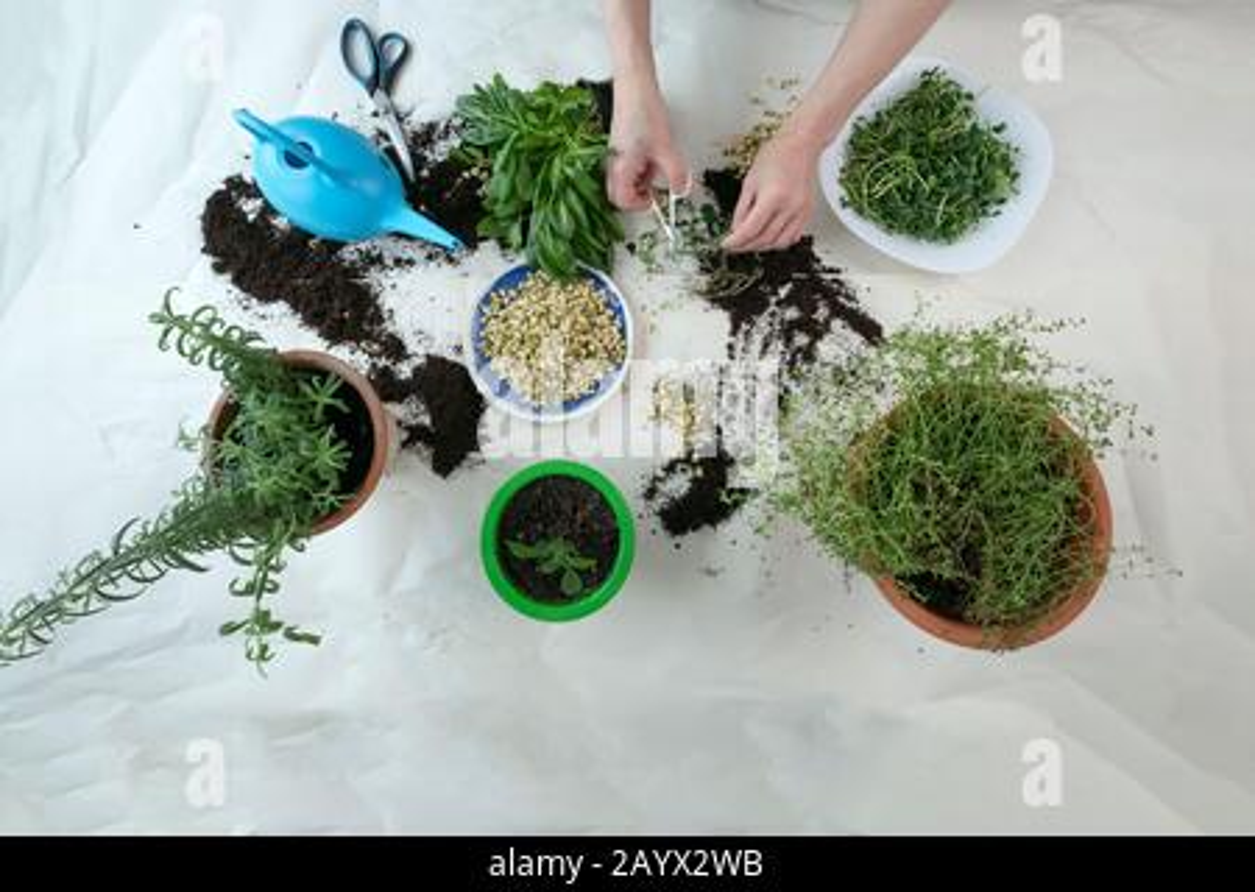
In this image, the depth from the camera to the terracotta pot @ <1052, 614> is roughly 1.35 m.
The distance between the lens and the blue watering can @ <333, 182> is 1.48 m.
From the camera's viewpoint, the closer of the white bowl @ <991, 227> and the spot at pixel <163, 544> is the spot at pixel <163, 544>.
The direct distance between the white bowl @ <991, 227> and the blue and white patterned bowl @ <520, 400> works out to 0.53 m.
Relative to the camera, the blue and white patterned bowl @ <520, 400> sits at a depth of 1.57 m.
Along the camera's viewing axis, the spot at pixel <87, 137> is 1.63 m out.
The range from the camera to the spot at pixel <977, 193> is 1.55 m.
